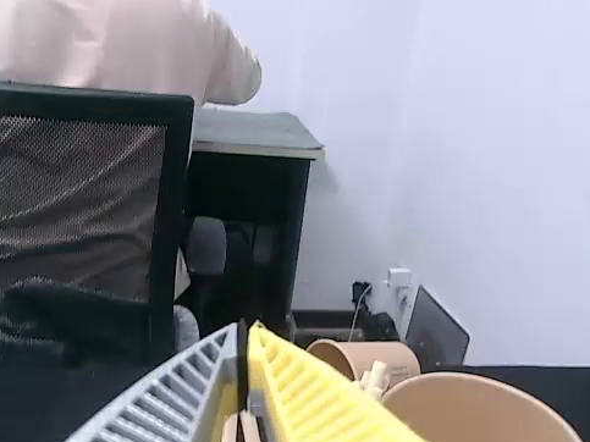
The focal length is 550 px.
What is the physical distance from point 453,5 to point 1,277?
1.071 m

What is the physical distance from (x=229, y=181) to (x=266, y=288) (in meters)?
0.350

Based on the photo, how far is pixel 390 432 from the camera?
9.0 centimetres

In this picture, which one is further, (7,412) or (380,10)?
(380,10)

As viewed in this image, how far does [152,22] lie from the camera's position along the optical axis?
699 mm

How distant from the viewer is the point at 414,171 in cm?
140.9

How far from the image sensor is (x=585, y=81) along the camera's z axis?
2.906 feet

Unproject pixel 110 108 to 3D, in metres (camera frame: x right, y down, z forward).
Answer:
(-0.198, -0.121, 0.595)

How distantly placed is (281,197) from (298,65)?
35.3 centimetres

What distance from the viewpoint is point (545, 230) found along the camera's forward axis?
95.9 centimetres

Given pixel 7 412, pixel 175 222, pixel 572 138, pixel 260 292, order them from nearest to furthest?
pixel 7 412
pixel 175 222
pixel 572 138
pixel 260 292

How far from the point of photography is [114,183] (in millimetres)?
672

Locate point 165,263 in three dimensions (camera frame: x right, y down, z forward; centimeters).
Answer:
(-17.8, 5.8, 75.6)

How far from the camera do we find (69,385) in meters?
0.466

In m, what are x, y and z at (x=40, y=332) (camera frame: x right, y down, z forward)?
(-0.337, 0.148, 0.725)

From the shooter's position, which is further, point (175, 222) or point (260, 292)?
point (260, 292)

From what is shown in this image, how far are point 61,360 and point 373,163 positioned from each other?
3.359 feet

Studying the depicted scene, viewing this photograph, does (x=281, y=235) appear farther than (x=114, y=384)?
Yes

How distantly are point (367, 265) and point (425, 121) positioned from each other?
45.4 cm

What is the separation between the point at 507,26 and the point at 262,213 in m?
0.753

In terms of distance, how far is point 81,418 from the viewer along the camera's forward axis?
43.2 centimetres

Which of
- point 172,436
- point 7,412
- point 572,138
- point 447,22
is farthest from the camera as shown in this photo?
point 447,22

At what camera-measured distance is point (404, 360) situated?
47.6 cm
